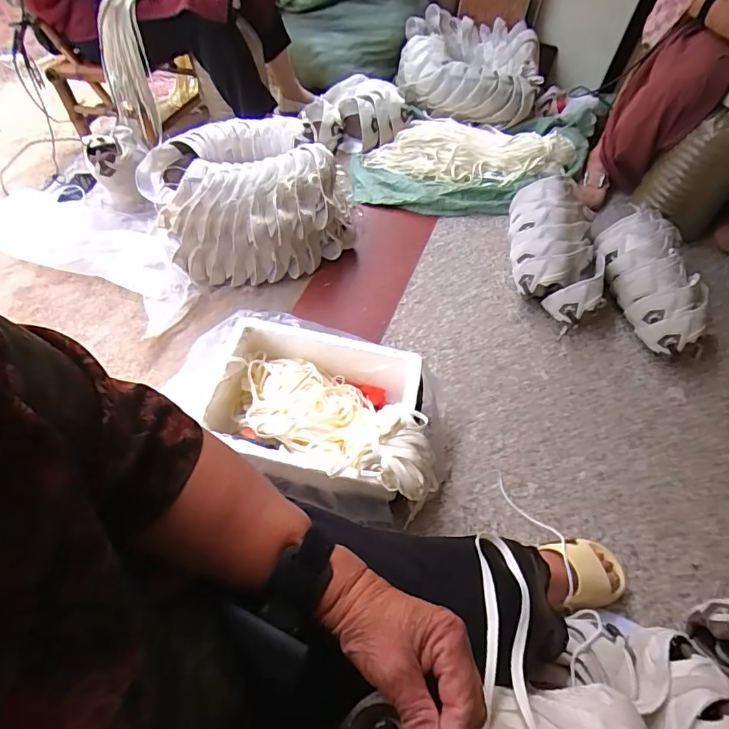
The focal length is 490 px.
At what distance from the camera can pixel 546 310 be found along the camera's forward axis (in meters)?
1.109

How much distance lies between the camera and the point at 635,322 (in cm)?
105.6

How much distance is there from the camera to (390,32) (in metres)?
1.554

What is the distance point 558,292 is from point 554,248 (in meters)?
0.095

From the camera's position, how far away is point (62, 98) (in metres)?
1.555

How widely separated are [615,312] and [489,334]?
0.990 feet

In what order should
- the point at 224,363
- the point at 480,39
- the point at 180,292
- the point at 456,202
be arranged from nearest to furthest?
the point at 224,363 < the point at 180,292 < the point at 456,202 < the point at 480,39

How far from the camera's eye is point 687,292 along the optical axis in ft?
3.250

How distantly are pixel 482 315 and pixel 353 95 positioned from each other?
0.823m

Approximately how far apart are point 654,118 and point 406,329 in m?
0.746

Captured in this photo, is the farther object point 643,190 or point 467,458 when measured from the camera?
point 643,190

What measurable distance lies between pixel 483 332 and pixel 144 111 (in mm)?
1251

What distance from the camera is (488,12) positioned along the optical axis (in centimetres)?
149.2

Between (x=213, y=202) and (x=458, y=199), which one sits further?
(x=458, y=199)

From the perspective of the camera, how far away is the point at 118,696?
20.2cm

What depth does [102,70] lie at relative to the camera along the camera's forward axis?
1457 mm

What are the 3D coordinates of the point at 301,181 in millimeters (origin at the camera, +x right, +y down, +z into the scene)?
(-135, -396, 1048)

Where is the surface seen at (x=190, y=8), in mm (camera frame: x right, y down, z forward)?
(-468, -957, 1306)

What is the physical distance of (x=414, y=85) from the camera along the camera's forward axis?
147.0cm

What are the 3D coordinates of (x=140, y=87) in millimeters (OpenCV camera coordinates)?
(-677, -836, 1468)

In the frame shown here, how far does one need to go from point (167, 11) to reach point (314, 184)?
0.769 meters

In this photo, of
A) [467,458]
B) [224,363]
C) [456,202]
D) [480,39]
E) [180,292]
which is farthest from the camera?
[480,39]

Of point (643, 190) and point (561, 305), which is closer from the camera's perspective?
point (561, 305)
